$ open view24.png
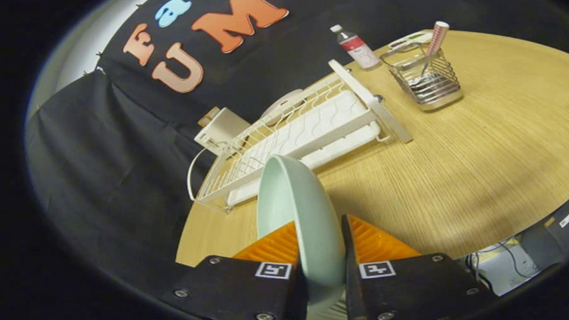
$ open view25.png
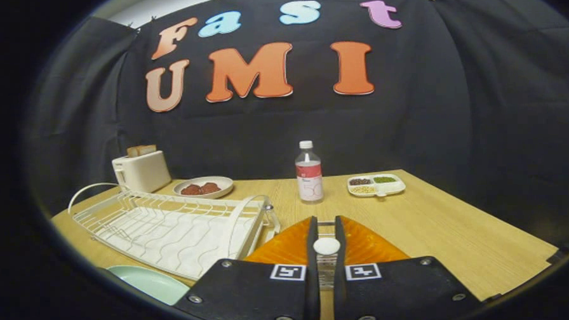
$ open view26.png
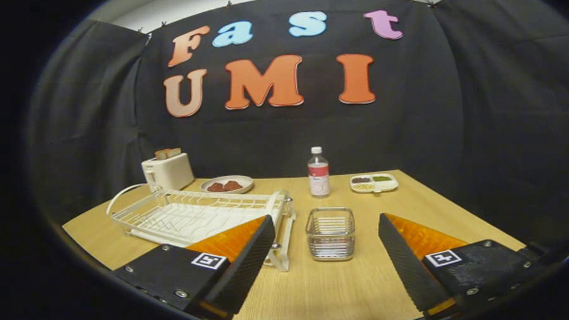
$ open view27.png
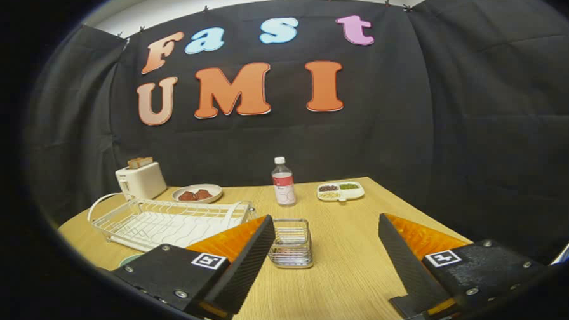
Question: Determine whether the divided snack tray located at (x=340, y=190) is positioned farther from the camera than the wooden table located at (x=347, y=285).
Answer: yes

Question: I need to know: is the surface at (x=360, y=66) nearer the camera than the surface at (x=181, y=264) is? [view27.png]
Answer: no

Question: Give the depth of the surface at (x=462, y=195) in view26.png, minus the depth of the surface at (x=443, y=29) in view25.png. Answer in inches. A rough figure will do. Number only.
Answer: 7

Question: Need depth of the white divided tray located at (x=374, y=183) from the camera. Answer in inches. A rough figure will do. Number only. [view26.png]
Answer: 25

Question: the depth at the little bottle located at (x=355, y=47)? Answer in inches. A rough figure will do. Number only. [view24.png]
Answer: 17

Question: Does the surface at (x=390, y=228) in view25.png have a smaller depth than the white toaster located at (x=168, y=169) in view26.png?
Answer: yes

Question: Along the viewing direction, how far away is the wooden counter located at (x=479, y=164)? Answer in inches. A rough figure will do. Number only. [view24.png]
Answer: 6

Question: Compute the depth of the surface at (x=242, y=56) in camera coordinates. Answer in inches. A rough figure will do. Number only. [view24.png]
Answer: 29

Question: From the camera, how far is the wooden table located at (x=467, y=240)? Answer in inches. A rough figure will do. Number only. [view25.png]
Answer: 9

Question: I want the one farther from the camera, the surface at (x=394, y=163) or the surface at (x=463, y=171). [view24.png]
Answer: surface at (x=394, y=163)

